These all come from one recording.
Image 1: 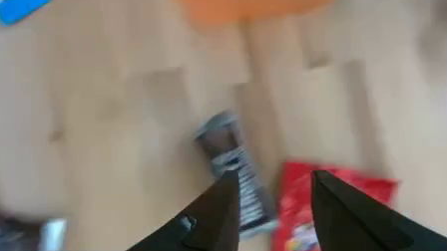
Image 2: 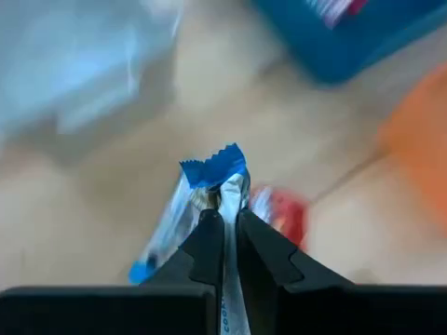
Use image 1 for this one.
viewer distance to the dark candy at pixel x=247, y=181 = 0.214 metres
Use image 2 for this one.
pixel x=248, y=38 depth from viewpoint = 0.281 metres
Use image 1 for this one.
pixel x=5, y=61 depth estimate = 0.228 metres
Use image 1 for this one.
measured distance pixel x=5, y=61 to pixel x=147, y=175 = 0.120 metres
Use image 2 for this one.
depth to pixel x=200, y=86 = 0.262 metres
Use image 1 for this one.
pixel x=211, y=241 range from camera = 0.061 metres
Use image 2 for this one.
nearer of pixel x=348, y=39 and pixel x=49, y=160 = pixel x=49, y=160
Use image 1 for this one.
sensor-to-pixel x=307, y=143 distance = 0.231 metres
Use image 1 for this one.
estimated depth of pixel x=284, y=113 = 0.232 metres
